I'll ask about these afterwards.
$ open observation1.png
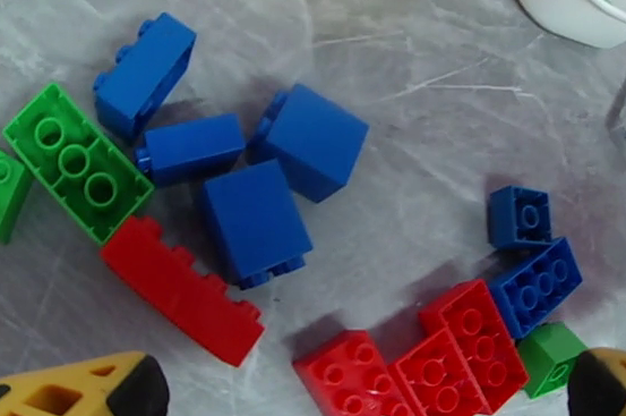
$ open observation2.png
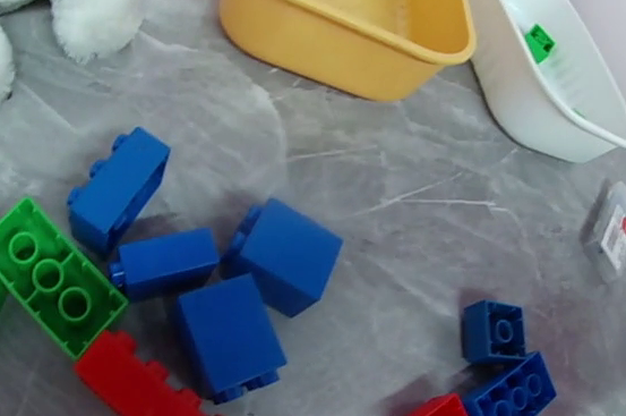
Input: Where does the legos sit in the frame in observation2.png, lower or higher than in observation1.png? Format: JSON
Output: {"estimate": "lower"}
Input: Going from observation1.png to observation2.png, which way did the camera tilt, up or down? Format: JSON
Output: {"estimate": "up"}
